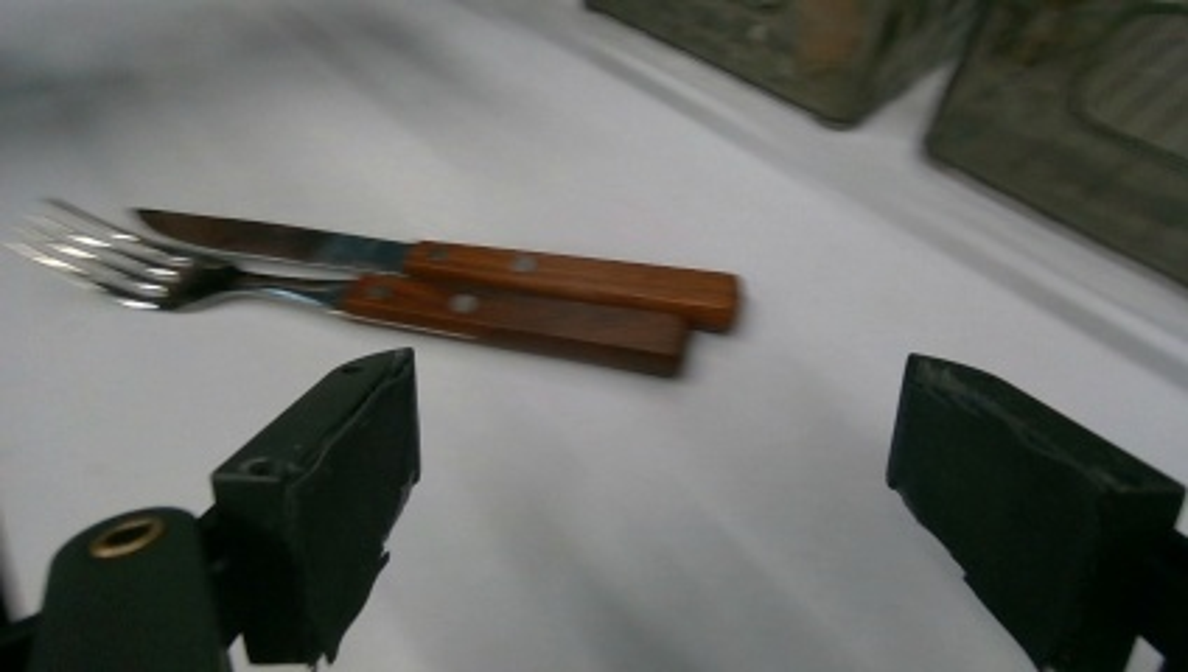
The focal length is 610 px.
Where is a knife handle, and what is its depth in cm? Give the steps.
Location: (687, 292)
Edges: (404, 262), (735, 303)
Apparent size = sqrt((735 - 404)^2 + (303 - 262)^2) = 334 px
Physical size: about 9.5 cm
Distance = focal length * physical size / apparent size = 610 * 9.5 / 334 = 17.4 cm
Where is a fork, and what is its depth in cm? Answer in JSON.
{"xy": [149, 273], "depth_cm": 18.9}
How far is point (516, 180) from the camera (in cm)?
21.1
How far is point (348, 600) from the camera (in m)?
0.071
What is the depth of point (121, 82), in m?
0.273
